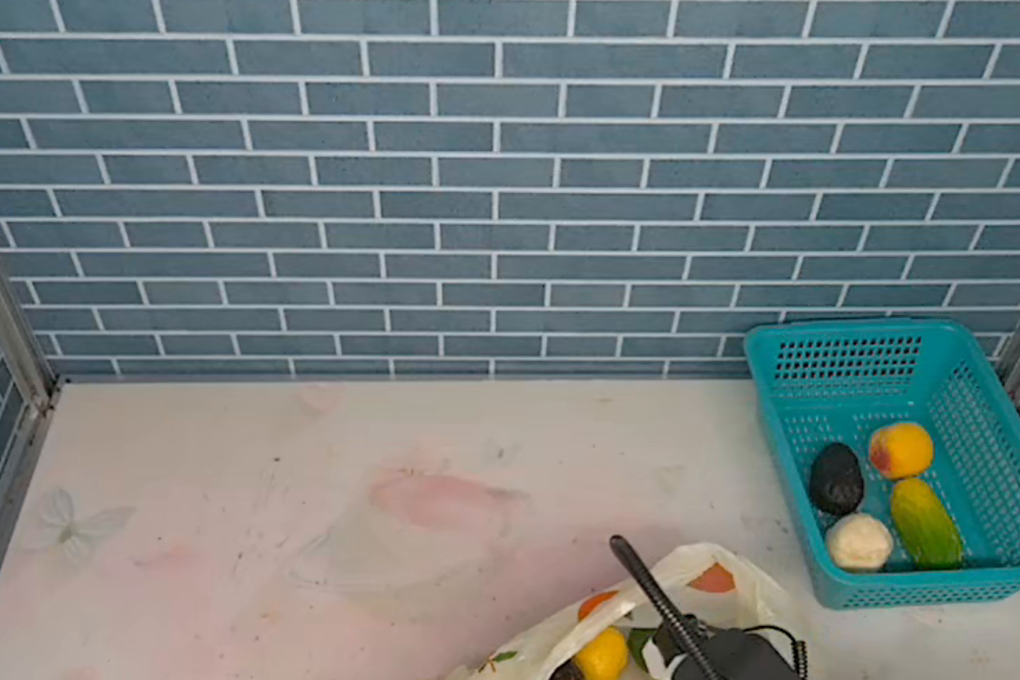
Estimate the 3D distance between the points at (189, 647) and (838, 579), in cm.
63.0
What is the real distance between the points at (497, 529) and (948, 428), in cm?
53.0
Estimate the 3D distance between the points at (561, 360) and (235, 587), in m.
0.485
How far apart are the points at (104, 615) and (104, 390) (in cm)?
33.7
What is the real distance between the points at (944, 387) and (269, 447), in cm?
77.9
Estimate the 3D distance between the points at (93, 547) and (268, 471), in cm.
20.1
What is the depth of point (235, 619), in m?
1.037
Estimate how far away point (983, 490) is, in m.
1.100
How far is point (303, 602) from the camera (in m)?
1.040
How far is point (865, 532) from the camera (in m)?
1.027
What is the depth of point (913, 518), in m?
1.063
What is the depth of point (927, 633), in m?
1.022
